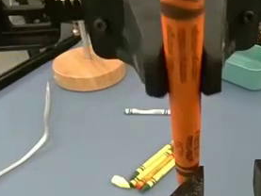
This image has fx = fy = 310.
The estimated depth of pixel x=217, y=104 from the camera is 53.4 cm.
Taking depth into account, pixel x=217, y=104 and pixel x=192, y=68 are 48.7 cm apart.
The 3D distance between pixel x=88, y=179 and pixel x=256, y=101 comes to 32.1 cm.
